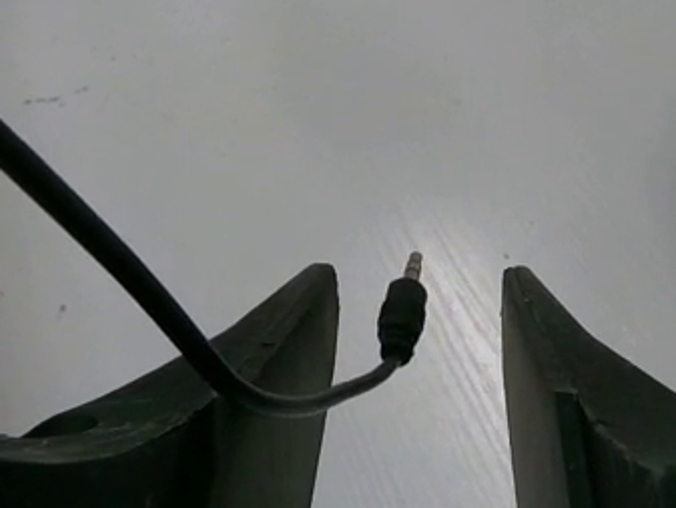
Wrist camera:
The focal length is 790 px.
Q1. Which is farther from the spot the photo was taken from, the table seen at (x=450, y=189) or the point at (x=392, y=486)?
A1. table seen at (x=450, y=189)

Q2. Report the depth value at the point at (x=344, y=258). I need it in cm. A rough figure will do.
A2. 36

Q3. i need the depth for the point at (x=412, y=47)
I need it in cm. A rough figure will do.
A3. 41

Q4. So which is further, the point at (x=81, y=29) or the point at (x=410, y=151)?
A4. point at (x=81, y=29)

